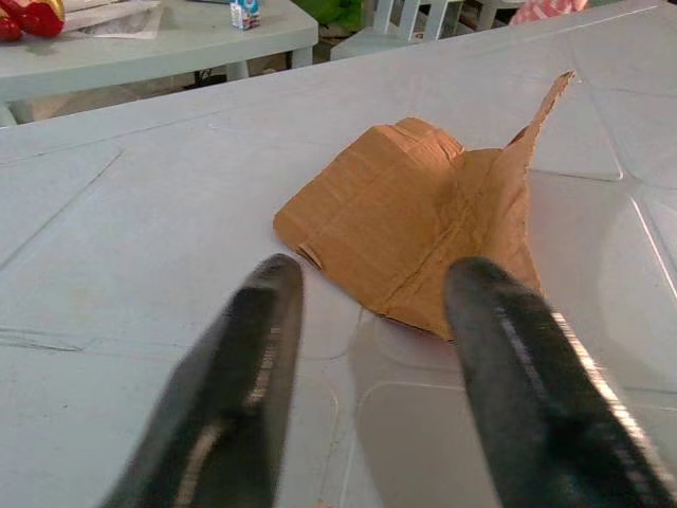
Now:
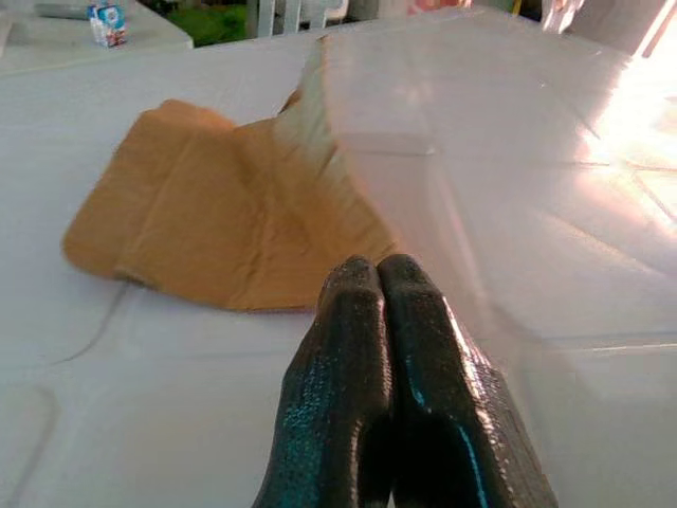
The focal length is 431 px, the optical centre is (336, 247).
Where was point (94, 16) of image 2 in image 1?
[234, 1]
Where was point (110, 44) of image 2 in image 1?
[245, 28]
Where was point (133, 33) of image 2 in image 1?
[266, 17]
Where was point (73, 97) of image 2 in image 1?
[283, 104]
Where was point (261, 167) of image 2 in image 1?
[467, 189]
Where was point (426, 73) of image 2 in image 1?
[602, 85]
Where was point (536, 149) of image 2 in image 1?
out of view
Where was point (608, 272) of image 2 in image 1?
out of view
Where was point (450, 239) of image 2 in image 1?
[657, 280]
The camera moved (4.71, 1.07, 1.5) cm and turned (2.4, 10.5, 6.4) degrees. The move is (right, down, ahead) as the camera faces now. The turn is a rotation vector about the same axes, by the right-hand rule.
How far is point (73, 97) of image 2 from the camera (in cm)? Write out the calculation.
Same point in image 1: (283, 104)
Lens distortion: small
With the camera's turn undone = (283, 104) rotated by (-2.4, -10.5, -6.4) degrees = (186, 129)
Disparity in x = 186 − 73 = 113 px
Pixels from centre = 186 − 336 = -150 px
Depth = (focal length × move right − pixels from centre × move ahead) / disparity = (431 × 4.71 − (-150) × 1.5) / 113 = (2030.01 − (-225)) / 113 = 2255.01 / 113 = 20.0 cm
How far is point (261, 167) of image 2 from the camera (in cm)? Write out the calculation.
Same point in image 1: (467, 189)
Lens distortion: small
With the camera's turn undone = (467, 189) rotated by (-2.4, -10.5, -6.4) degrees = (378, 200)
Disparity in x = 378 − 261 = 117 px
Pixels from centre = 378 − 336 = 42 px
Depth = (focal length × move right − pixels from centre × move ahead) / disparity = (431 × 4.71 − 42 × 1.5) / 117 = (2030.01 − 63) / 117 = 1967.01 / 117 = 16.8 cm
